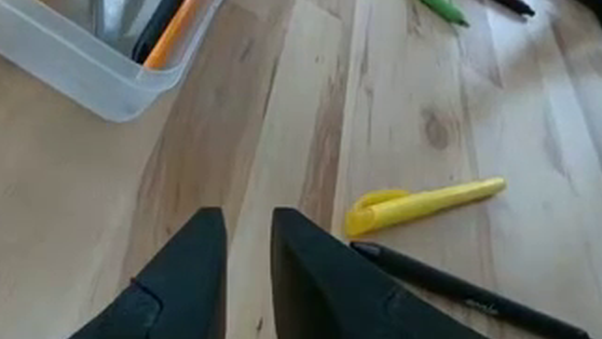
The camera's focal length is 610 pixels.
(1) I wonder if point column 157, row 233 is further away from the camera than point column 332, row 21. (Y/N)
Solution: N
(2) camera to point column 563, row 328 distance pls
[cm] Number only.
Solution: 32.5
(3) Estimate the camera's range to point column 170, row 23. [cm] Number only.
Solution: 27.9
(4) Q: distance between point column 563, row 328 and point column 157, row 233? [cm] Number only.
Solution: 21.5
